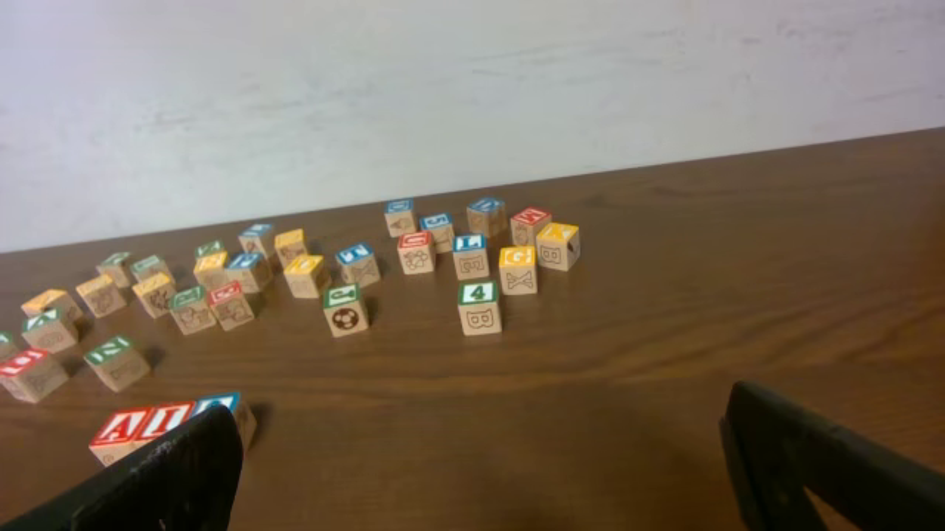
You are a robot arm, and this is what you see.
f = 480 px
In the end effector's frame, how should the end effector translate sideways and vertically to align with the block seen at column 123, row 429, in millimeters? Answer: left by 222mm, then down by 153mm
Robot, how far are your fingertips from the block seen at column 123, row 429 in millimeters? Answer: roughly 313mm
